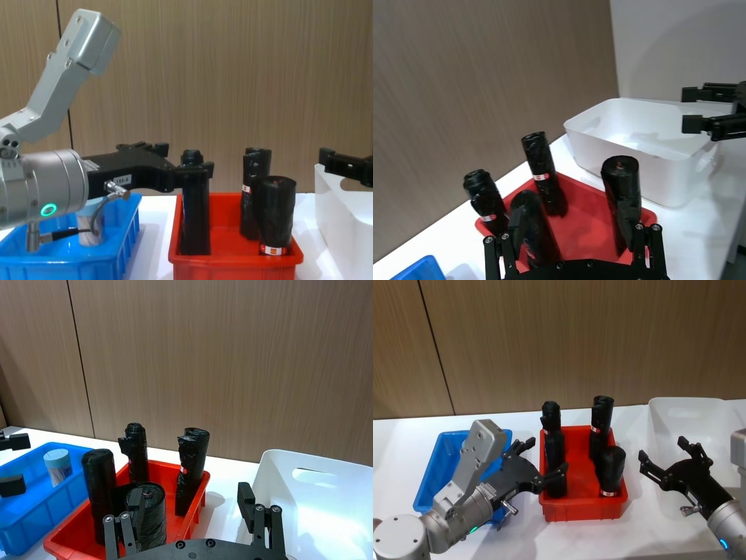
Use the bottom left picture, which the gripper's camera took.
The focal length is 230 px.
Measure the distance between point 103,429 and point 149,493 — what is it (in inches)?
21.49

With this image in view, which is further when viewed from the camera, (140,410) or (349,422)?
(140,410)

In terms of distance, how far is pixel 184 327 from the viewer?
553 millimetres

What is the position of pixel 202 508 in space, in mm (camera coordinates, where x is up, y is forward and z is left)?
(-179, 463, -36)

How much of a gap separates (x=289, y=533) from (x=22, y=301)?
889mm

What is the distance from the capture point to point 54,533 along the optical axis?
32.0 cm

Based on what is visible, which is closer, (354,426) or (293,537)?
(293,537)

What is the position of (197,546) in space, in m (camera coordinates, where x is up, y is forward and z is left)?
(-0.057, 0.104, -0.006)

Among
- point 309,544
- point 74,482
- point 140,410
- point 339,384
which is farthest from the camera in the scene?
point 140,410

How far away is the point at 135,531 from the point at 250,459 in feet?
1.768

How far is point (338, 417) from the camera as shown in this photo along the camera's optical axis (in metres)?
0.521

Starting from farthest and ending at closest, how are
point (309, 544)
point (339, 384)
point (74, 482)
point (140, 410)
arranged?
point (140, 410) > point (339, 384) > point (74, 482) > point (309, 544)

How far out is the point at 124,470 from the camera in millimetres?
466

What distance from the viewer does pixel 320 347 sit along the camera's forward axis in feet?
1.581

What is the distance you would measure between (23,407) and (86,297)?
47.7 centimetres

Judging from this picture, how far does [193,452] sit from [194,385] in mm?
246

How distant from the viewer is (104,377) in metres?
0.674

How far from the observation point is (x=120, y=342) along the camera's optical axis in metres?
0.618

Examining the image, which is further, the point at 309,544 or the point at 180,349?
the point at 180,349

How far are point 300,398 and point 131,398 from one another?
0.448 meters

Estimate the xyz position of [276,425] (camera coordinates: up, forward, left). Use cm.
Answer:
(-1.3, 57.1, -22.9)

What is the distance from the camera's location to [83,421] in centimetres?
75.9

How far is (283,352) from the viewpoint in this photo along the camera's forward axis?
50.8 centimetres
